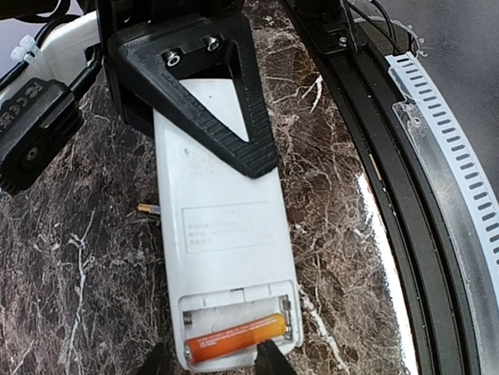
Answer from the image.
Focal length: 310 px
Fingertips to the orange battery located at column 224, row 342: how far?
1.7 cm
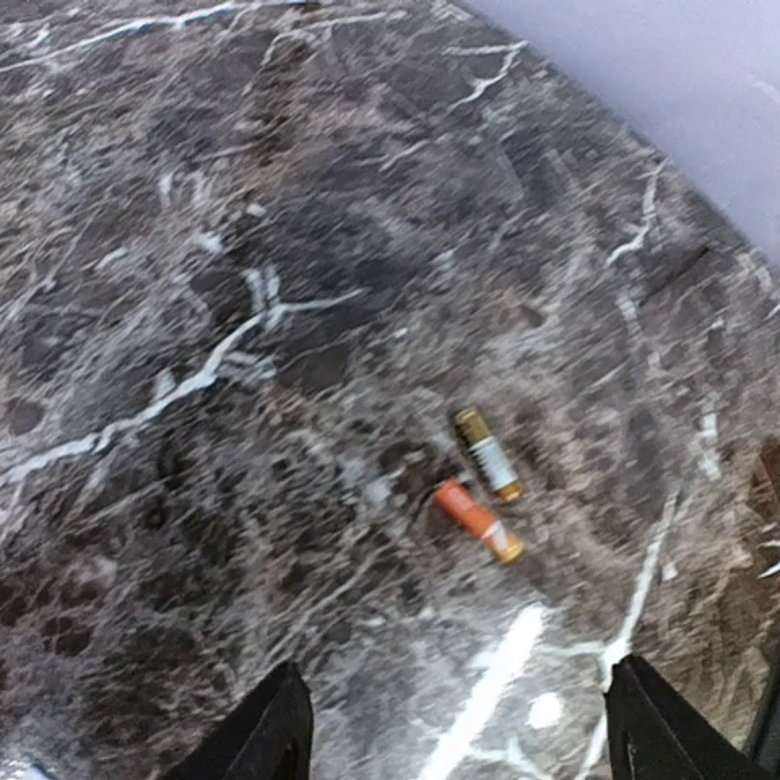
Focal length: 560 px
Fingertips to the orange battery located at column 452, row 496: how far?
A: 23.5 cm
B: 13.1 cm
B: 13.1 cm
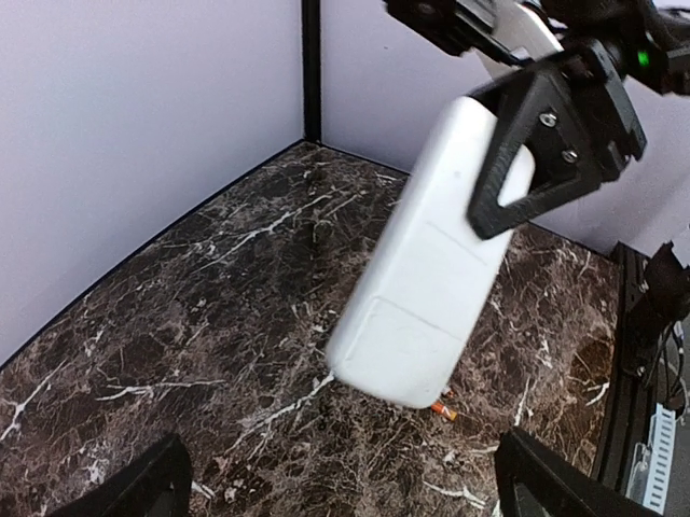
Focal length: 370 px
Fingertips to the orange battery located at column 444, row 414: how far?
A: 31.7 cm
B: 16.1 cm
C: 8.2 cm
A: 31.7 cm
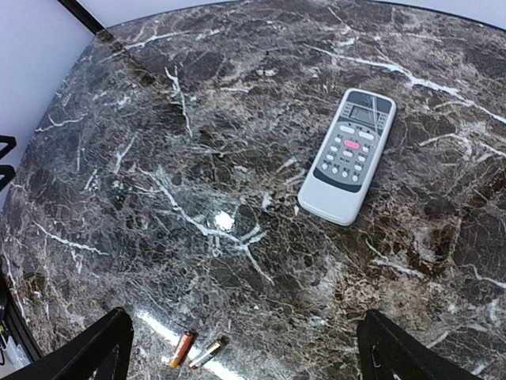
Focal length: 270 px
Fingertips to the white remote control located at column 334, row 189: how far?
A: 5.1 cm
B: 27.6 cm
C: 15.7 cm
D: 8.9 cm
C: 15.7 cm
